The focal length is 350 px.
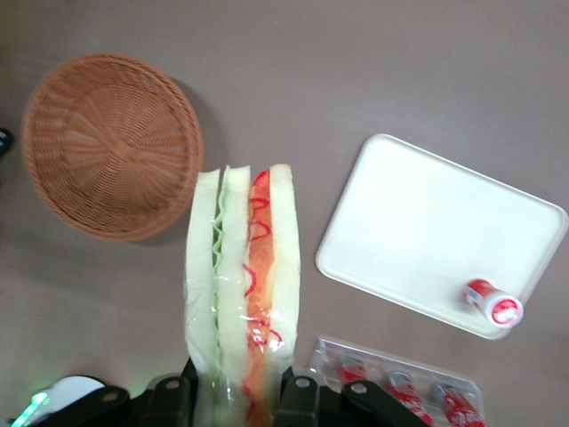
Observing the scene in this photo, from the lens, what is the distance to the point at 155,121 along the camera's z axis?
1.866 ft

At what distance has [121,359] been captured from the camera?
66.8cm

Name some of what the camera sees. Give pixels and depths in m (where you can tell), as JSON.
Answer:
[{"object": "cream tray", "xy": [418, 222], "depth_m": 0.600}, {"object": "small red-capped bottle", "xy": [492, 302], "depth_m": 0.551}, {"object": "clear-wrapped sandwich", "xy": [243, 285]}, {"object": "round reddish-brown wicker basket", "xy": [111, 145], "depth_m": 0.578}]

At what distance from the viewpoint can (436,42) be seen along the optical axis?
0.549 metres

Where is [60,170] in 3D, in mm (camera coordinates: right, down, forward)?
(-384, -80, 580)

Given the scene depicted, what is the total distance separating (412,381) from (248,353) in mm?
647

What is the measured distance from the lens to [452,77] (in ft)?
1.831

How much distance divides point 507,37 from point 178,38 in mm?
528

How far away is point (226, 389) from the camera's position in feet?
0.392

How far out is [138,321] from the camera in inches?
25.70

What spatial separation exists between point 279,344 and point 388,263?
1.718ft

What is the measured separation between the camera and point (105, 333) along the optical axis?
2.162 feet

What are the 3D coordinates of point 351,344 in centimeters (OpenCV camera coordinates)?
(12.2, 23.8, 64.7)

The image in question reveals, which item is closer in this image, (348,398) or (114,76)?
(348,398)

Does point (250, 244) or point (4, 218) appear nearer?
point (250, 244)

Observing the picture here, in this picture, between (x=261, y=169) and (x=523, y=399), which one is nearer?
(x=261, y=169)

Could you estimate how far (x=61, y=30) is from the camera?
56.4 cm

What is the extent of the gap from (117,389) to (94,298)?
629 mm
